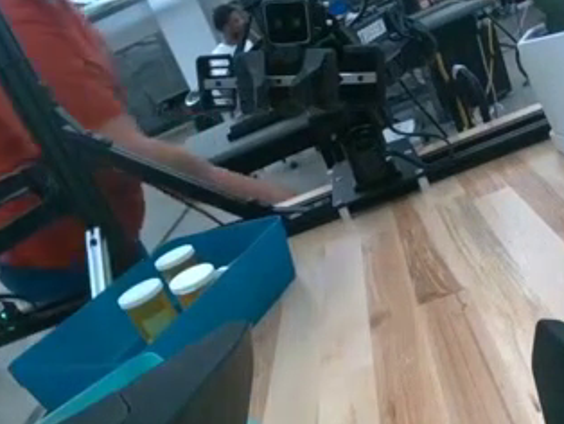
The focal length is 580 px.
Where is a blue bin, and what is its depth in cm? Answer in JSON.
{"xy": [96, 342], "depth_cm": 61.8}
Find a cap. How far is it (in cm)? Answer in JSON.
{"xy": [142, 291], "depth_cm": 57.9}
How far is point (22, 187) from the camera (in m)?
0.79
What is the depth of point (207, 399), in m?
0.08
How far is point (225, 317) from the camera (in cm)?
54.3
